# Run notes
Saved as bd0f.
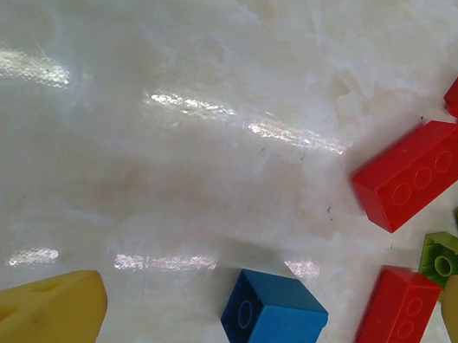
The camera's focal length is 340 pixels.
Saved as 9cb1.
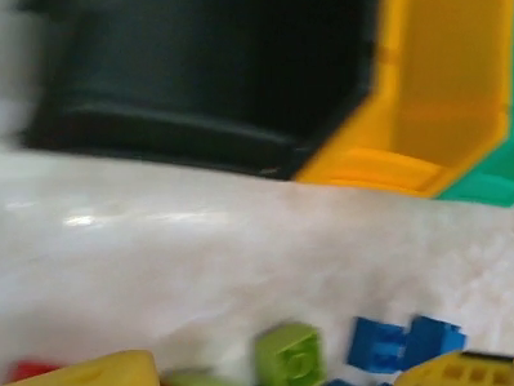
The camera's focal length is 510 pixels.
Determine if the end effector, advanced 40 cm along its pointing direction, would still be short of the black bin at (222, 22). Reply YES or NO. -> NO
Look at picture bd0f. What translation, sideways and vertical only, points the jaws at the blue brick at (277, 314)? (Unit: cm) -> 0.2 to the right, 5.8 down
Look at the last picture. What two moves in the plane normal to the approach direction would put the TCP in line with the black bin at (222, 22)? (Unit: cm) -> 5.4 to the left, 3.9 up
